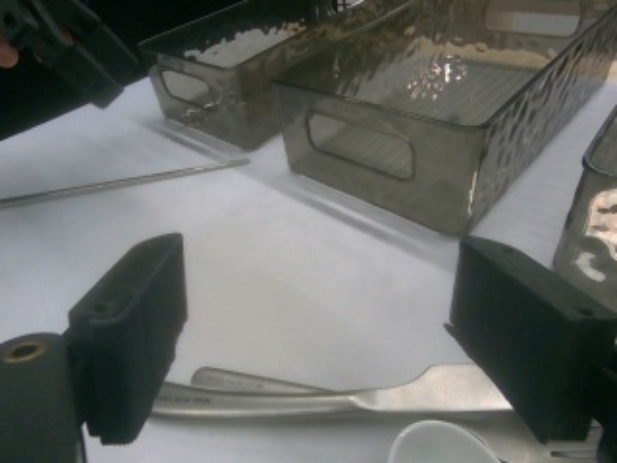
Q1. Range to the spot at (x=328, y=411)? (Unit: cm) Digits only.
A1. 18.6

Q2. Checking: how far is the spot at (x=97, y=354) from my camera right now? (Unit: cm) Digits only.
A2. 6.4

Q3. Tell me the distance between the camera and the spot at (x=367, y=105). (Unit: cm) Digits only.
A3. 24.5

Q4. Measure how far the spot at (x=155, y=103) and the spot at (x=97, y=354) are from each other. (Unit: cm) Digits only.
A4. 47.5

